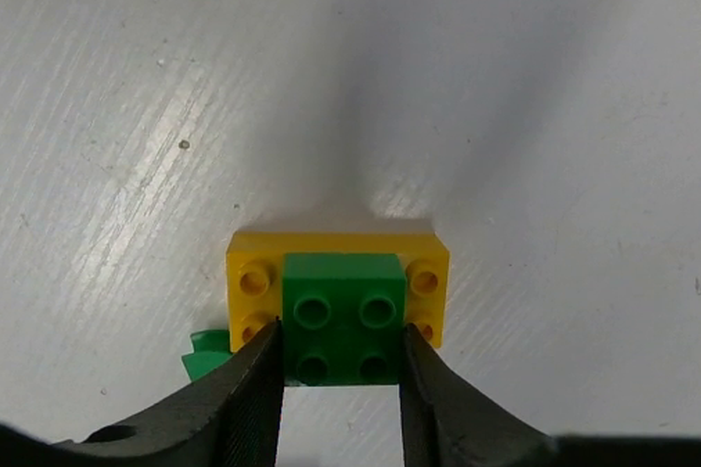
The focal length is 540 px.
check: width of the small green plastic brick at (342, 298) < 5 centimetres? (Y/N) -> Y
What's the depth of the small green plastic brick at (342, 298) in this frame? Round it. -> 14 centimetres
